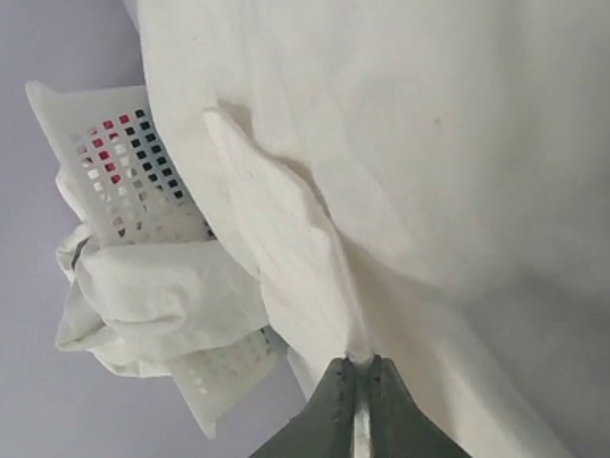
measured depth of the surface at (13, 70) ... 29.1 inches.
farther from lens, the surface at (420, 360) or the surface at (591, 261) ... The surface at (420, 360).
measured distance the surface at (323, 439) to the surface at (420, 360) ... 2.8 inches.
